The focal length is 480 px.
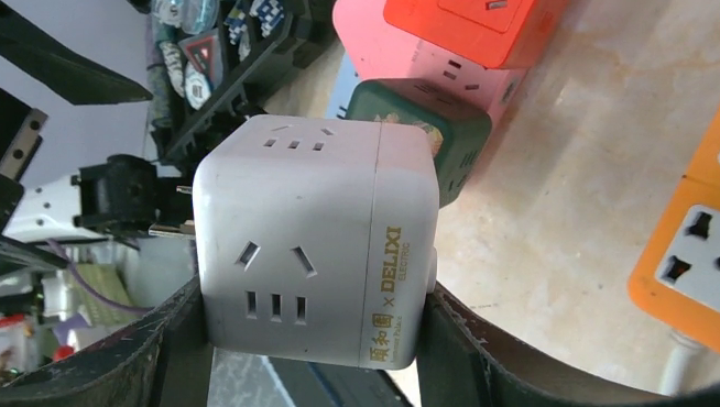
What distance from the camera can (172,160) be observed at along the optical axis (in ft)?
1.866

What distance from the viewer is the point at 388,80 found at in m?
0.236

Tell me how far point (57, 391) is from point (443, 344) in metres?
0.071

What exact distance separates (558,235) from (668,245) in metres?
0.068

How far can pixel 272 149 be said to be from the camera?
0.117 meters

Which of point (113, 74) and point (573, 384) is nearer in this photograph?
point (573, 384)

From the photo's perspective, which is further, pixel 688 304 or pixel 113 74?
pixel 113 74

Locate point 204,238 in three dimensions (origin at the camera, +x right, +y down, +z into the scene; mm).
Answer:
(-37, 8, 111)

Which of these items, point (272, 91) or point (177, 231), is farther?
point (177, 231)

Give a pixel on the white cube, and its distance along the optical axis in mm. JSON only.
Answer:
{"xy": [316, 241], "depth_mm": 109}

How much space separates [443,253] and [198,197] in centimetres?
23.3

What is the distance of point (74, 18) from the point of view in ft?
2.184

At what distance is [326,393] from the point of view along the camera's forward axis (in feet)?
1.364

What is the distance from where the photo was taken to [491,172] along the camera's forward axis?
0.950 feet

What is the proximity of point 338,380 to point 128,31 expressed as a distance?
24.49 inches

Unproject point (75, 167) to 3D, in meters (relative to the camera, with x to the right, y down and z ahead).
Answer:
(-0.482, -0.061, 0.775)

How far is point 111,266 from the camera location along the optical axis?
980mm

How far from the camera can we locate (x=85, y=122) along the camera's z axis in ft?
2.465
